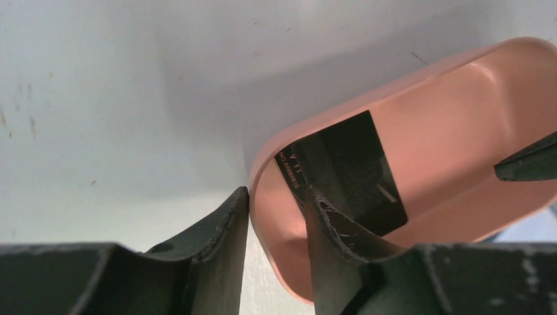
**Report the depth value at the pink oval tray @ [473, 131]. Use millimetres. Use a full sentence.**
The pink oval tray @ [473, 131] is at a depth of 190 mm.

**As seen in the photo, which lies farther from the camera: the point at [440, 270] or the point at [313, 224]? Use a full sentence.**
Of the point at [440, 270] and the point at [313, 224], the camera is farther from the point at [313, 224].

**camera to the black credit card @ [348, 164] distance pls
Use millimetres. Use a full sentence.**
The black credit card @ [348, 164] sits 181 mm from the camera.

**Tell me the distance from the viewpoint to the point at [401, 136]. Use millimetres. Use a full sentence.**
The distance between the lens and the point at [401, 136] is 184 mm.

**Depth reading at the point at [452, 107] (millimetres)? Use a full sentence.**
Seen from the camera, the point at [452, 107] lies at a depth of 185 mm.

